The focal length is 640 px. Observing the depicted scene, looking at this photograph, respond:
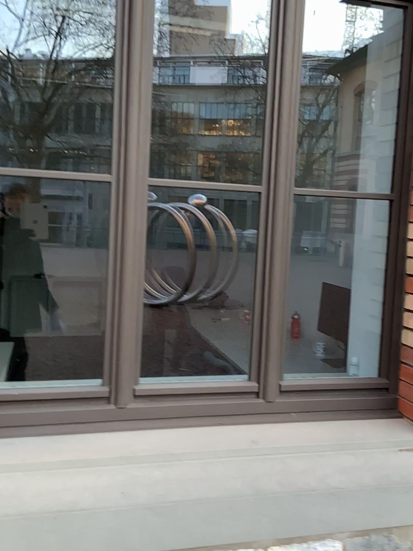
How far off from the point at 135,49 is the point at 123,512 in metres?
1.53

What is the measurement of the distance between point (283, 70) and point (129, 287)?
0.99 meters

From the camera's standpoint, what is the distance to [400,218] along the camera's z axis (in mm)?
2511

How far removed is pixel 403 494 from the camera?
90.6 inches

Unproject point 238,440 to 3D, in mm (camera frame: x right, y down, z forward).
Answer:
(111, 573, 2238)

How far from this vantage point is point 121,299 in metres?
2.29

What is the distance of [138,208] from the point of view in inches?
89.2

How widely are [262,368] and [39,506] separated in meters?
0.95

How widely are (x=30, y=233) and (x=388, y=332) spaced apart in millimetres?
2901

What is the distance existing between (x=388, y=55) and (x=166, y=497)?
2.08m

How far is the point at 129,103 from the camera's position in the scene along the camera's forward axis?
222 centimetres

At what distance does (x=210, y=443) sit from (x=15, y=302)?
291 centimetres

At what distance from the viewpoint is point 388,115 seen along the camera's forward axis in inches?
107

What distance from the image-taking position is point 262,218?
2.38 m

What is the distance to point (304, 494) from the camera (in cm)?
220

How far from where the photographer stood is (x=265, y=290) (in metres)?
2.41

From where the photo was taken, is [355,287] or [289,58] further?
[355,287]

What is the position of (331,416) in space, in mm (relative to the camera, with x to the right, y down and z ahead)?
(488, 550, 2495)

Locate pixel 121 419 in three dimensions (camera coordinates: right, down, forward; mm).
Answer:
(-304, 512, 2312)
